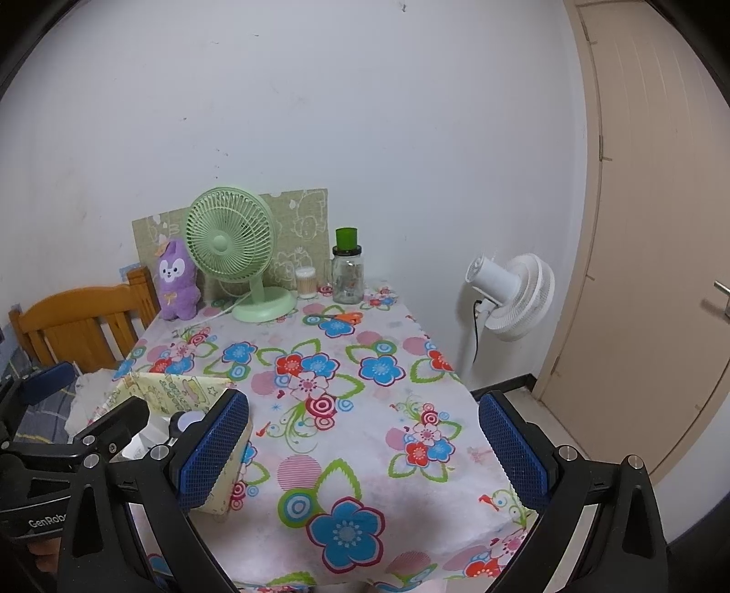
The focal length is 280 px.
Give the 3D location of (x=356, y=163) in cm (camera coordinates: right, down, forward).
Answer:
(-1.6, -40.1, 68.3)

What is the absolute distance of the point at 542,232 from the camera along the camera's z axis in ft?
2.971

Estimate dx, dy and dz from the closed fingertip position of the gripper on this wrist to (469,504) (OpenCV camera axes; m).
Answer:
(0.125, 0.190, 0.128)

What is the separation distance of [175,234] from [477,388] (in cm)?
137.4

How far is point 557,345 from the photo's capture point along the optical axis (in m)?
1.123

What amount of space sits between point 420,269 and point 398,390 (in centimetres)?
52.2

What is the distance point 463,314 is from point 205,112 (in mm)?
1068

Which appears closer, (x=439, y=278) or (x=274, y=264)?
(x=274, y=264)

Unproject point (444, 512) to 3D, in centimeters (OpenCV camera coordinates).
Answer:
(9.4, 23.0, 25.3)

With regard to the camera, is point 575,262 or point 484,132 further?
point 575,262

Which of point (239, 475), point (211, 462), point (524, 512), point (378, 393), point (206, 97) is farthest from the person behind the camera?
point (206, 97)

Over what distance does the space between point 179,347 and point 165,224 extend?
14.52 inches

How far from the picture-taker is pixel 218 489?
0.233 meters

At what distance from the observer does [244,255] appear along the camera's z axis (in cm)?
52.8

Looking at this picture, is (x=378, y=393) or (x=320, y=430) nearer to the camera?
(x=320, y=430)

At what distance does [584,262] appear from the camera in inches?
35.76

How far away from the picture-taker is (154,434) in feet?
0.891

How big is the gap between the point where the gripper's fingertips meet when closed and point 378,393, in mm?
324

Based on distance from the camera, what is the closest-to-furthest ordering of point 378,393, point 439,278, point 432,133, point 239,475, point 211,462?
point 211,462, point 239,475, point 378,393, point 432,133, point 439,278

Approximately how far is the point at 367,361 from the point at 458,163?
64.8 cm

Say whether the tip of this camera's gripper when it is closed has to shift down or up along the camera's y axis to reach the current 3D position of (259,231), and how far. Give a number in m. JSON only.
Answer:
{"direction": "up", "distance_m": 0.195}

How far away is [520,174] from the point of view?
77.7 cm

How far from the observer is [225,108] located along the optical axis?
20.60 inches

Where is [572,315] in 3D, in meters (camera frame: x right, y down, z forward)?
(0.950, 0.015, 1.015)

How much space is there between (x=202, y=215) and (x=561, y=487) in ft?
2.052

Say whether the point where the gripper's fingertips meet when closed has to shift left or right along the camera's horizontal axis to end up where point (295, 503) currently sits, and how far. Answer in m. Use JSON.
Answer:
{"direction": "left", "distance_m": 0.080}

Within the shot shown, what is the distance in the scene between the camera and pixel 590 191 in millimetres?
794
